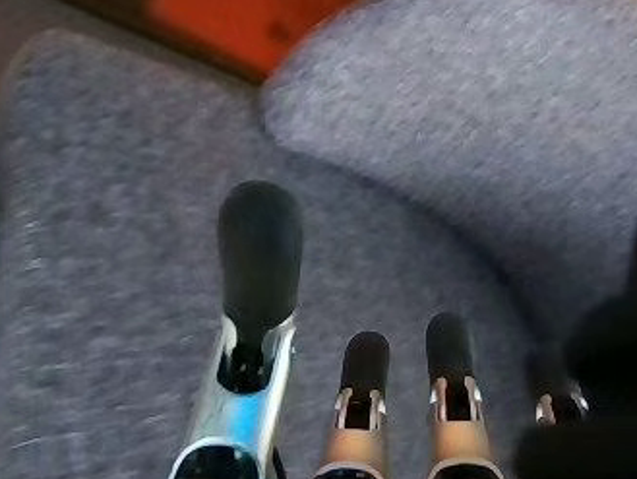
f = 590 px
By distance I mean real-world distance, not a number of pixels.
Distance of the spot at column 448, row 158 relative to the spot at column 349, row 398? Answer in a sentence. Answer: The segment joining the spot at column 349, row 398 and the spot at column 448, row 158 has a length of 48.8 centimeters.
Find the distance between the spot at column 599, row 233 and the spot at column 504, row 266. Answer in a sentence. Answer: The segment joining the spot at column 599, row 233 and the spot at column 504, row 266 has a length of 11.9 centimeters.
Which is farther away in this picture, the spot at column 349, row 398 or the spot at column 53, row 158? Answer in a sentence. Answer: Depth comparison of the spot at column 349, row 398 and the spot at column 53, row 158: the farther is the spot at column 53, row 158.
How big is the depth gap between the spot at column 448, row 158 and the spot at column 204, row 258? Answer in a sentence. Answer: The additional distance from the camera to the spot at column 448, row 158, beyond the spot at column 204, row 258, is 17.8 centimeters.
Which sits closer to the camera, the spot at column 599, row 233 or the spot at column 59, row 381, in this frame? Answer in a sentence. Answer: Checking the spot at column 599, row 233 against the spot at column 59, row 381, the one with less depth is the spot at column 59, row 381.
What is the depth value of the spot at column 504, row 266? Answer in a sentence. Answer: The spot at column 504, row 266 sits 70.2 centimeters from the camera.
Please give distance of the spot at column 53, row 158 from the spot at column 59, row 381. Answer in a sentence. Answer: The segment joining the spot at column 53, row 158 and the spot at column 59, row 381 has a length of 14.2 centimeters.
